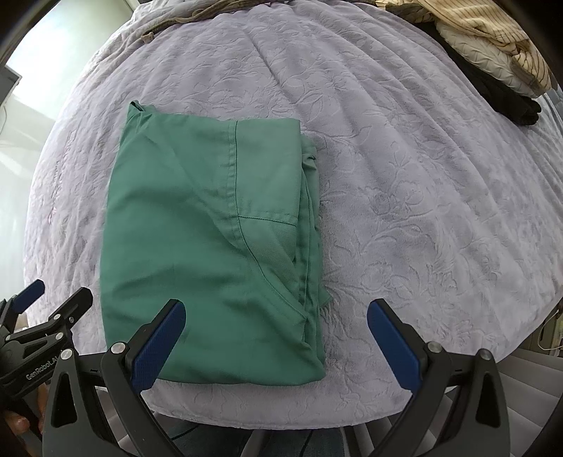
From the viewpoint of this photo, the surface at (270, 204) is 0.197 meters away.
Going straight from the surface at (328, 63) to the surface at (458, 233) covers 0.316 meters.
Measured point to point, the surface at (223, 182) and the surface at (298, 67) are 0.241 meters apart.
As the crow flies, the surface at (371, 147) to the surface at (204, 302) is 0.253 meters.
The surface at (328, 63) sits 0.258 meters from the camera.
The image puts the surface at (371, 147) at a depth of 0.230 meters.
Between the surface at (298, 67) and the surface at (458, 233), the greater distance from the camera belongs to the surface at (298, 67).
